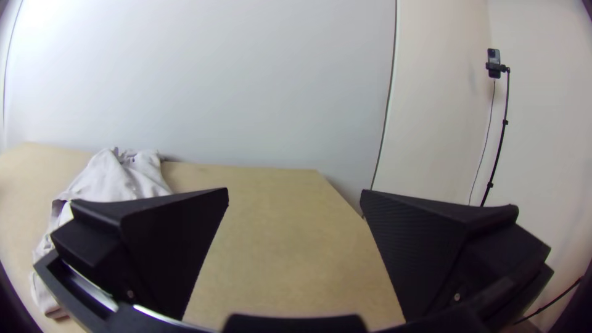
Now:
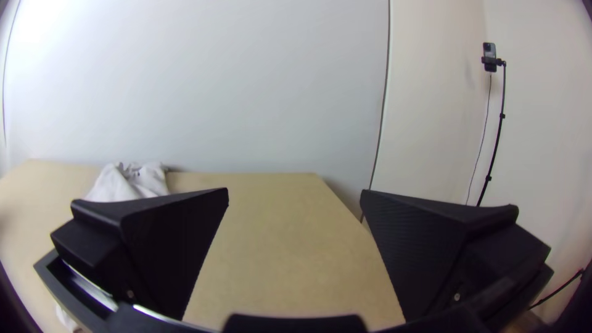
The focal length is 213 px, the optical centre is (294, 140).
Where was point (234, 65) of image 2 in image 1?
[238, 55]
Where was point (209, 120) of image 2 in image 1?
[210, 110]
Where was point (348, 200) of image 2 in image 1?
[349, 199]
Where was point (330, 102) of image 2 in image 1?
[334, 98]
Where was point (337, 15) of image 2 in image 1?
[344, 12]
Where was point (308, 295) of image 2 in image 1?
[306, 293]
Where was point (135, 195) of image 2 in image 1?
[127, 179]
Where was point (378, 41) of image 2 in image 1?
[385, 41]
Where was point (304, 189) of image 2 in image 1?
[305, 185]
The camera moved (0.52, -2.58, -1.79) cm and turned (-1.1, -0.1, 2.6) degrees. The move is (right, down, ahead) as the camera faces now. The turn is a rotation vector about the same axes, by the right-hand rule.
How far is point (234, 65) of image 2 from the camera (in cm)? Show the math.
Same point in image 1: (238, 55)
Lens distortion: too large to triangulate
Depth by eye ~ 54.2 cm
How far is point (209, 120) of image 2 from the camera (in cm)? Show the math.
Same point in image 1: (210, 110)
Lens distortion: too large to triangulate
Depth by eye ~ 55.9 cm
